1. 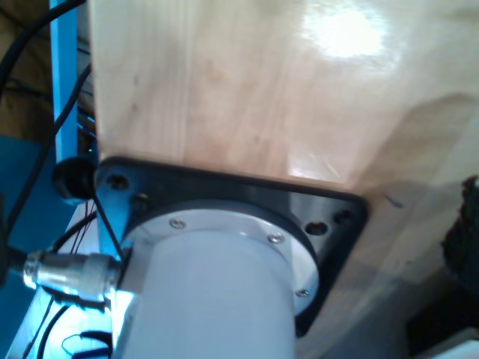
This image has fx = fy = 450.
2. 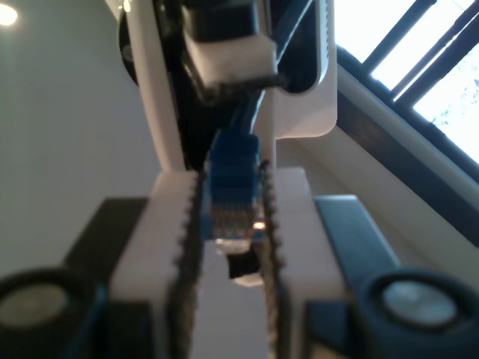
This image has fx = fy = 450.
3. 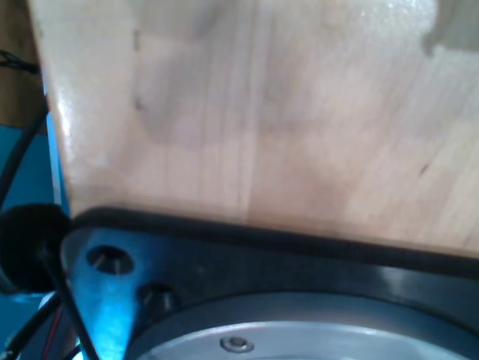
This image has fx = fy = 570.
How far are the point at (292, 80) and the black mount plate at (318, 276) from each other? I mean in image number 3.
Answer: ~5.3 cm
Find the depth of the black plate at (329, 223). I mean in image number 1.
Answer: ~25.4 cm
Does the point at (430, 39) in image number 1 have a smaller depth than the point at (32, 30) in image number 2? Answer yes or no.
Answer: Yes
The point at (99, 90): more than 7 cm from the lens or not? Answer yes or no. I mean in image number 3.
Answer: Yes
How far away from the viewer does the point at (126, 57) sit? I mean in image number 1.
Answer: ~20.1 cm
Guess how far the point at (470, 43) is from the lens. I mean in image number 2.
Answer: ~217.5 cm
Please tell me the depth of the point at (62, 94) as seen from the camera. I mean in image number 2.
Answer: ~163.7 cm
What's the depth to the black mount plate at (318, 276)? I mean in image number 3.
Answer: ~13.9 cm
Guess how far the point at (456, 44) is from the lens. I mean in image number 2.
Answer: ~219.7 cm
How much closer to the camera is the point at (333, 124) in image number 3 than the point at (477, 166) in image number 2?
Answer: 208.9 cm
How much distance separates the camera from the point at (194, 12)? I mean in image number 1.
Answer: ~18.5 cm
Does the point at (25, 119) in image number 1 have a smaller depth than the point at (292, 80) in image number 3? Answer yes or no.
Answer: No
